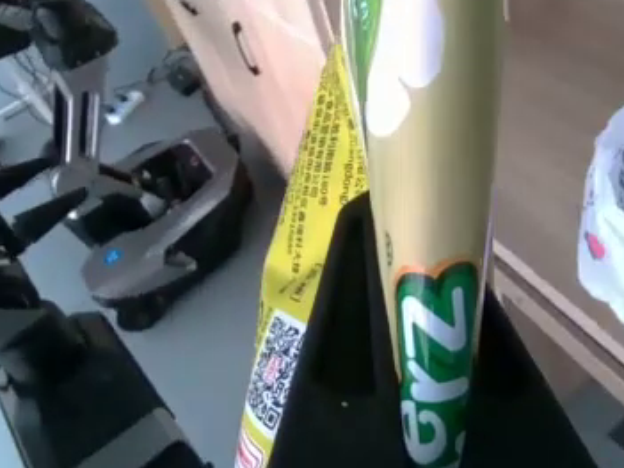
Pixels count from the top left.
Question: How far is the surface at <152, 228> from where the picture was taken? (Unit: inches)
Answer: 65in.

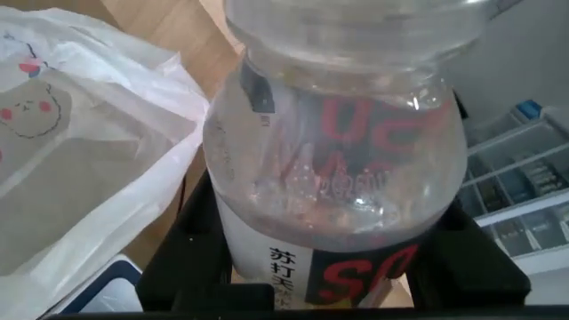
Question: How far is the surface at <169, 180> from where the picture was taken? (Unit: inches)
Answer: 12in.

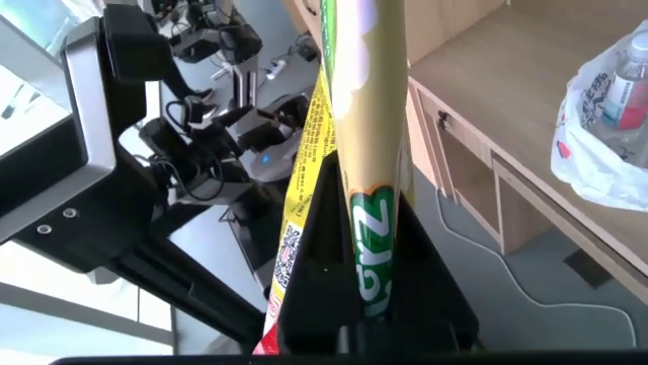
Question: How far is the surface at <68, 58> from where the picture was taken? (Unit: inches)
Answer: 7in.

